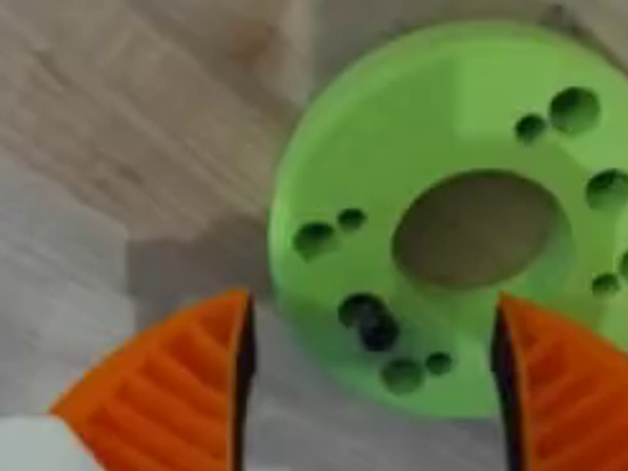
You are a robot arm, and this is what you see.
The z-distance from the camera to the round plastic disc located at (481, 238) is 21.3 cm.
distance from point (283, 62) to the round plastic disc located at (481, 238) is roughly 6.0 cm
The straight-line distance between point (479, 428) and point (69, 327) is 10.6 cm.
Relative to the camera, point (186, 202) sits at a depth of 21.2 cm.
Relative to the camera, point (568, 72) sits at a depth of 17.8 cm.
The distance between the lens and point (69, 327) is 22.6 cm.
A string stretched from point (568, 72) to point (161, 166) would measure 8.9 cm.
